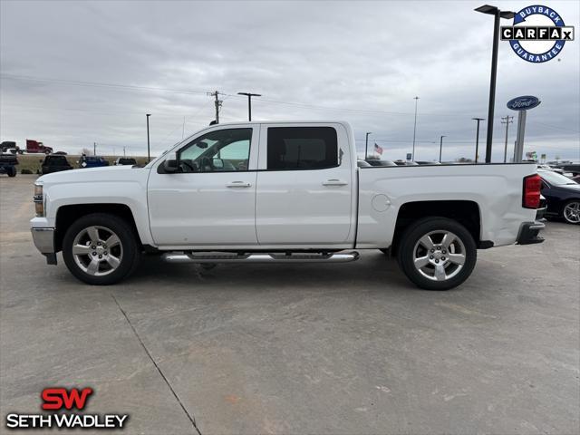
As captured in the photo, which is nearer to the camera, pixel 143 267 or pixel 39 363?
pixel 39 363

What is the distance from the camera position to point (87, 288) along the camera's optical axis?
511 centimetres

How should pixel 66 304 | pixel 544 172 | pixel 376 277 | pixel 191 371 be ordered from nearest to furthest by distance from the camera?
pixel 191 371, pixel 66 304, pixel 376 277, pixel 544 172

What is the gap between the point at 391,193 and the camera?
4879 millimetres

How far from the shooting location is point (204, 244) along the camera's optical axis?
5074 mm

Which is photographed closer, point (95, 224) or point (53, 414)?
point (53, 414)

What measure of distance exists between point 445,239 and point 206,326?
2926mm

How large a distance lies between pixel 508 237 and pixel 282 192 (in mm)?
2740

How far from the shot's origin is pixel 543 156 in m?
59.8

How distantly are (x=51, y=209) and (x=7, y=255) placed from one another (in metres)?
2.86

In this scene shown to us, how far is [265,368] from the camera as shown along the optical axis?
124 inches

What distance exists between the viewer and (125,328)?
390 centimetres

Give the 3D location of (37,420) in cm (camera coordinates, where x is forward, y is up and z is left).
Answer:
(254, -124, 154)

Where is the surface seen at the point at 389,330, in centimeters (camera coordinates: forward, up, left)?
(388, -105, -93)

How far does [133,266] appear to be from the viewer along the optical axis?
5.14 metres

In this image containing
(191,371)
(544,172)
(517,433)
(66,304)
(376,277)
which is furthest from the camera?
(544,172)

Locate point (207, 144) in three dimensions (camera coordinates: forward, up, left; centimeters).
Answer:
(508, 89, 101)

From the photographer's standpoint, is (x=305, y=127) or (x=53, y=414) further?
(x=305, y=127)

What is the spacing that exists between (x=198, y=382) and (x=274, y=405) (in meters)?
0.61

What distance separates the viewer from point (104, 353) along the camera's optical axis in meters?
3.38

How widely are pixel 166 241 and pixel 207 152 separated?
1201 mm

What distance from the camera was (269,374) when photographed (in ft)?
10.0

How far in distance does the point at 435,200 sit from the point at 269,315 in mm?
2359
